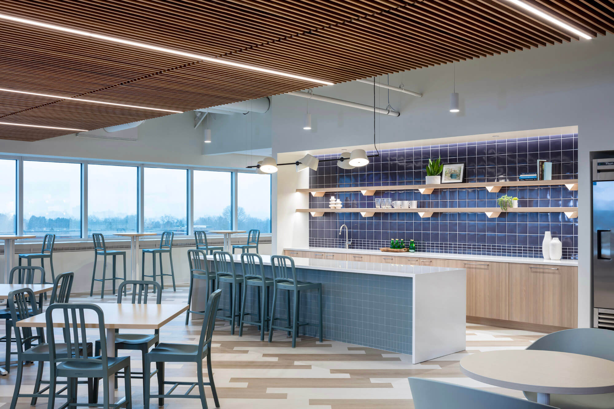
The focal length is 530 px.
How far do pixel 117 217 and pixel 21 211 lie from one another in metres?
1.80

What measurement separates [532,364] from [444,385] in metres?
0.67

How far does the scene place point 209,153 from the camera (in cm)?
1189

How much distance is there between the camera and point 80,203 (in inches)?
412

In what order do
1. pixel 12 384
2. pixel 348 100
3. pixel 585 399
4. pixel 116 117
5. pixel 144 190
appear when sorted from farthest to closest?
pixel 144 190 → pixel 348 100 → pixel 116 117 → pixel 12 384 → pixel 585 399

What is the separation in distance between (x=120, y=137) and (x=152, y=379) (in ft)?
22.6

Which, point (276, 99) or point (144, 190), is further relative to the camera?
point (144, 190)

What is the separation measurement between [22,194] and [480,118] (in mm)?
8126

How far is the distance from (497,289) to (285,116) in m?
4.54

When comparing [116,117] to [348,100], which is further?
[348,100]

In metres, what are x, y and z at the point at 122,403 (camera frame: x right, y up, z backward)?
(-1.26, -1.36, -3.61)

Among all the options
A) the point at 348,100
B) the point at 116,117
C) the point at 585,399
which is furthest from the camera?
the point at 348,100

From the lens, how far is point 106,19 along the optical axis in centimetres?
285

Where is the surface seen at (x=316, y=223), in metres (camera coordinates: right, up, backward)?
(0.17, -0.35, -9.80)

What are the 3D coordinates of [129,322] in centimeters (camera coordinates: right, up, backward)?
(-121, -80, -360)

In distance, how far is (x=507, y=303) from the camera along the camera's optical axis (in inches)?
263

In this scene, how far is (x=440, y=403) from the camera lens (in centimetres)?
213

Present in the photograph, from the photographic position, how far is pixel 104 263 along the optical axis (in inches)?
375

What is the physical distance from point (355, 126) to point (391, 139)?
0.70 meters

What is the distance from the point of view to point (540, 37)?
3086 mm

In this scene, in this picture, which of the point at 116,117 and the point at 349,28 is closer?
the point at 349,28

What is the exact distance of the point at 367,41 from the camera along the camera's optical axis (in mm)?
3227

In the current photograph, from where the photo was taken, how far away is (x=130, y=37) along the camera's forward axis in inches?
124
